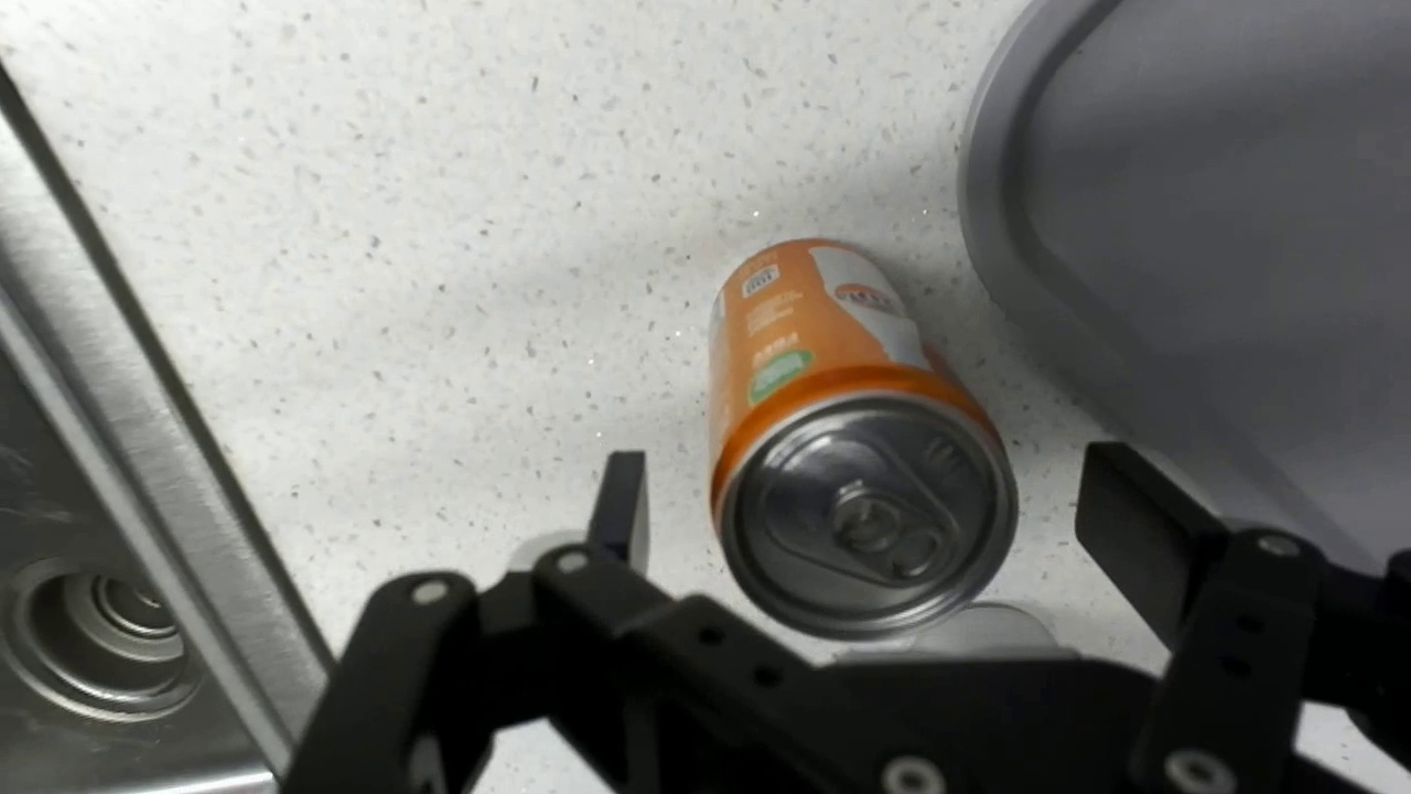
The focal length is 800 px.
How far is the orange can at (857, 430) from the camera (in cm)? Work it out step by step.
True size ≈ 5.1 cm
Endpoints: (718, 533), (946, 366)
Apparent size = √((946 - 718)² + (533 - 366)²) = 283 px
Depth = focal length · true size / apparent size = 800 · 5.1 / 283 = 14.4 cm
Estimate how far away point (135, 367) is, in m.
0.24
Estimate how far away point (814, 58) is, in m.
0.21
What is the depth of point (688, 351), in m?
0.24
